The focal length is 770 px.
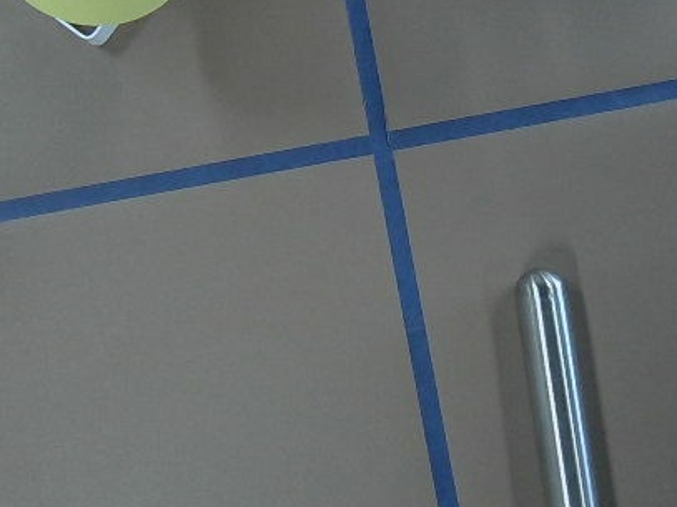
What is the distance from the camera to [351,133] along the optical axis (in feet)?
1.237

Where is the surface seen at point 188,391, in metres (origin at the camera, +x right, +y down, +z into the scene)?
(-0.072, 0.067, 0.383)

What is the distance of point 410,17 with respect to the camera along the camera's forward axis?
375 millimetres

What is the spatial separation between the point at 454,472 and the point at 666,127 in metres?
0.199

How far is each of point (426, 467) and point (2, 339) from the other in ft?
0.704

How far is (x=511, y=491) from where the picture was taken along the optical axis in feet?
1.244

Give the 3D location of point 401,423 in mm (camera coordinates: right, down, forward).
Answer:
(31, 82, 380)

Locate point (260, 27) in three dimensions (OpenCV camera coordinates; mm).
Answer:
(-38, -111, 377)

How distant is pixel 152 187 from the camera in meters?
0.381

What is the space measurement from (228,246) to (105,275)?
61mm

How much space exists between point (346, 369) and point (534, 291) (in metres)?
0.098

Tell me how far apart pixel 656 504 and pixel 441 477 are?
4.15 inches

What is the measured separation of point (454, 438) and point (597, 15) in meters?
0.219

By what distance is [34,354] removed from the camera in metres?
0.385

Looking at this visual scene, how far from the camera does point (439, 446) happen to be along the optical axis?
14.95 inches

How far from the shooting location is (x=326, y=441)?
15.01 inches

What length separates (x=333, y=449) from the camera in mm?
381

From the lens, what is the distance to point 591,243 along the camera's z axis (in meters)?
0.375
